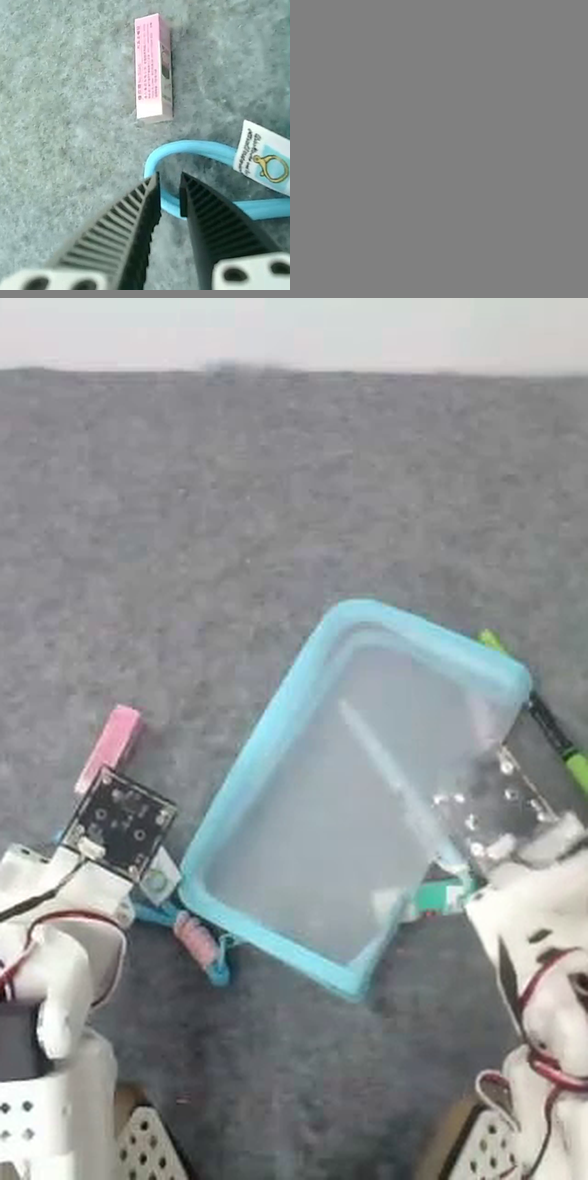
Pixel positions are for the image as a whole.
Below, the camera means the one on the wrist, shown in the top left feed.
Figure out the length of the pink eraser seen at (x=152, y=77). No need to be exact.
~6 centimeters

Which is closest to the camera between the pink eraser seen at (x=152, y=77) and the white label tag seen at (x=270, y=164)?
the white label tag

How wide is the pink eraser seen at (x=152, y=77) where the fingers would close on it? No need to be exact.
~2 centimeters

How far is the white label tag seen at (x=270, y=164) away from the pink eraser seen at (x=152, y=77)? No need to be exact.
~7 centimeters

